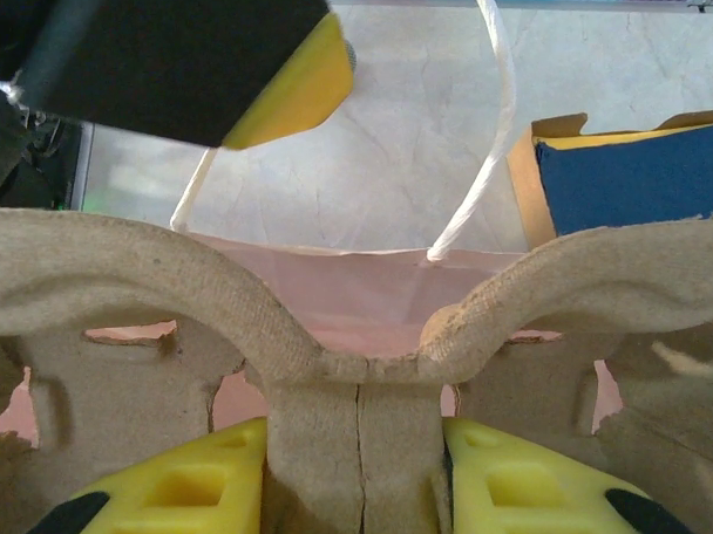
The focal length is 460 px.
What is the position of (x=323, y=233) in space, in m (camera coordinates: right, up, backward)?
(-0.030, 0.030, -0.420)

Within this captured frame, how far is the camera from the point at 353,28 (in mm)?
495

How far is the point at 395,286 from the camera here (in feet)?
1.342

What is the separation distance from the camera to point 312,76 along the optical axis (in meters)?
0.093

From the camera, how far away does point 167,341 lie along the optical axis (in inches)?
3.42

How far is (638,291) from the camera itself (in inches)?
3.02

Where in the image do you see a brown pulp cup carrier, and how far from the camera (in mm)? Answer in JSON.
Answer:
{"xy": [359, 385], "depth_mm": 72}

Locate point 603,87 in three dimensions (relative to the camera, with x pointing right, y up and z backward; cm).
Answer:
(26.6, 19.4, -49.8)

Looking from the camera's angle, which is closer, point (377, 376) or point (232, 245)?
point (377, 376)

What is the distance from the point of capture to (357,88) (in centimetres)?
47.1

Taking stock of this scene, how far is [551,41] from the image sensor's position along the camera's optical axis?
1.680 feet

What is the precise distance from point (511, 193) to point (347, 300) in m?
0.193

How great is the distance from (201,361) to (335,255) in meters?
0.326

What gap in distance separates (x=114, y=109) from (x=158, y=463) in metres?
0.062

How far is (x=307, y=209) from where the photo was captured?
1.398 ft

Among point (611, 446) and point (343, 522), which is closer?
point (343, 522)

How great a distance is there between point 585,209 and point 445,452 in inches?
15.22

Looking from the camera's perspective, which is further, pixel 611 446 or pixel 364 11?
pixel 364 11
